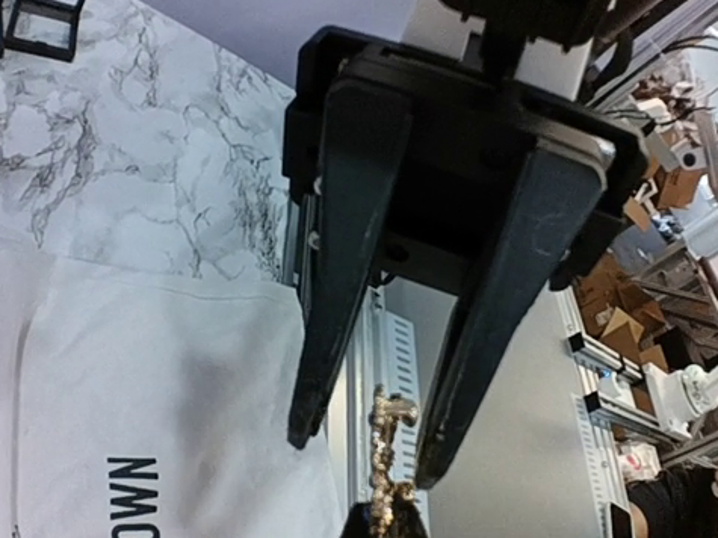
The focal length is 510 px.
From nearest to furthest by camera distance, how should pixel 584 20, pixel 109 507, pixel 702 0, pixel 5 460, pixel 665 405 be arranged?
1. pixel 584 20
2. pixel 5 460
3. pixel 109 507
4. pixel 702 0
5. pixel 665 405

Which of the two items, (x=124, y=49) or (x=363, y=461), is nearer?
(x=363, y=461)

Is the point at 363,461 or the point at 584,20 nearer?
the point at 584,20

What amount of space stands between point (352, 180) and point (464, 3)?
43 millimetres

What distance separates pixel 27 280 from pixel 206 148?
225 millimetres

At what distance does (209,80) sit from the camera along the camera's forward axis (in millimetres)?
514

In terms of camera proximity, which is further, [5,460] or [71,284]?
[71,284]

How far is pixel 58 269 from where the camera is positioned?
0.992 feet

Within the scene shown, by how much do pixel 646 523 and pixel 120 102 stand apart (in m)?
0.975

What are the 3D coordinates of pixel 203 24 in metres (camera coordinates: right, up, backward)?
(-0.198, 0.305, -0.579)

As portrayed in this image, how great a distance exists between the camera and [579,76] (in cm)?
12.4

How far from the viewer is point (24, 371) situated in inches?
9.99

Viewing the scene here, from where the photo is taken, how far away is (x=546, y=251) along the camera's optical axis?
0.104m

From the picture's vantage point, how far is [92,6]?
448 millimetres

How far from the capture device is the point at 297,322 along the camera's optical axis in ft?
1.368

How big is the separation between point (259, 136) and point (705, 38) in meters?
0.643

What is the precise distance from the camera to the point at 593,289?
10.278ft

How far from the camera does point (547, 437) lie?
0.607 metres

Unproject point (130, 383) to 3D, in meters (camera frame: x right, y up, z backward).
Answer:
(-0.143, -0.072, -0.298)

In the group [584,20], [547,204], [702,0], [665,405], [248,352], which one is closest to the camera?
[584,20]

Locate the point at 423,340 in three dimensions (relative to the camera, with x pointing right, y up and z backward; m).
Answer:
(0.069, -0.077, -0.546)

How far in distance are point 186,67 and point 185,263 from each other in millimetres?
248

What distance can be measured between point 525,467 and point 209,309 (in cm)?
40.1
